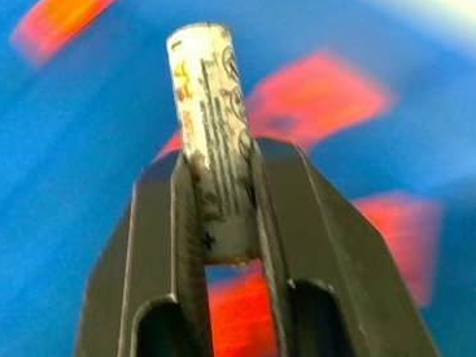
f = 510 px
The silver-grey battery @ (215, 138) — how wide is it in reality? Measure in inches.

0.5

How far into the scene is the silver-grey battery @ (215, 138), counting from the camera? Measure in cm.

9.7

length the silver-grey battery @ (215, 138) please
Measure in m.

0.047

